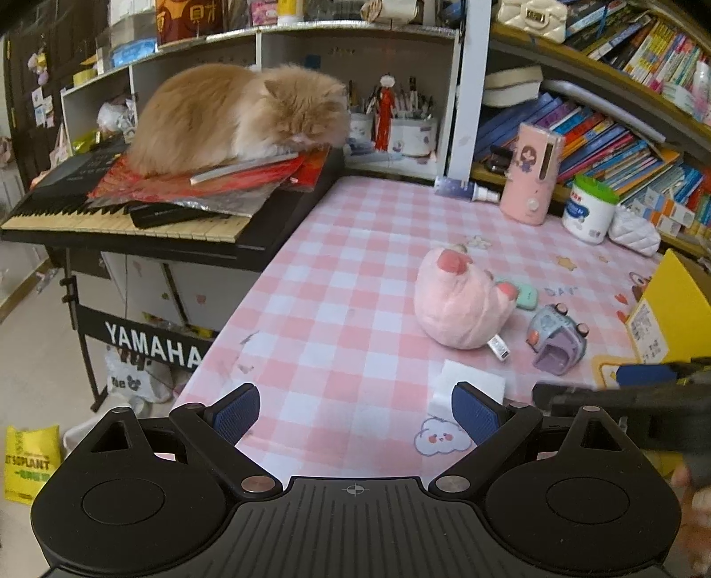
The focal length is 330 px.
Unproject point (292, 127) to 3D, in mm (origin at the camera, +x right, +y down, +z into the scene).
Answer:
(-97, -268, 439)

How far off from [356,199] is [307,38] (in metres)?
0.574

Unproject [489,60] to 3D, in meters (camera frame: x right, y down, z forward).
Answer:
(0.269, -0.504, 0.501)

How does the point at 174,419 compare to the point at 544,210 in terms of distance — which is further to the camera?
the point at 544,210

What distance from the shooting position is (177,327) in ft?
3.830

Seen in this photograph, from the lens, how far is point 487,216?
518mm

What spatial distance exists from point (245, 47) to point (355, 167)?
0.561 m

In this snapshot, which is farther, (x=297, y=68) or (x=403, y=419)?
(x=297, y=68)

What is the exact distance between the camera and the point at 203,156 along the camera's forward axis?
44.5 cm

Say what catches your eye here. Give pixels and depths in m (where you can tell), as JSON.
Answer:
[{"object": "spray bottle", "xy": [462, 189], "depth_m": 0.545}, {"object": "mint-green case", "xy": [522, 296]}, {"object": "Yamaha keyboard", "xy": [81, 222], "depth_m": 0.455}, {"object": "pink plush paw", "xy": [462, 303], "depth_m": 0.248}, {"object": "lilac toy car", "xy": [556, 343], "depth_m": 0.258}, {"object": "pink dispenser", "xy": [531, 174], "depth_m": 0.456}]

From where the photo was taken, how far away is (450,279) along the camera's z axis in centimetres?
24.7

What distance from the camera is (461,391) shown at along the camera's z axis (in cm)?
13.0

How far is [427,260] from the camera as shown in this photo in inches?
10.64

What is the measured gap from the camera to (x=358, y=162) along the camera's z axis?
66.4 cm

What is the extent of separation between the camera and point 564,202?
545mm

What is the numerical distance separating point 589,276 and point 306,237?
1.365 feet

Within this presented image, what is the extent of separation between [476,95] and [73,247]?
2.602 ft
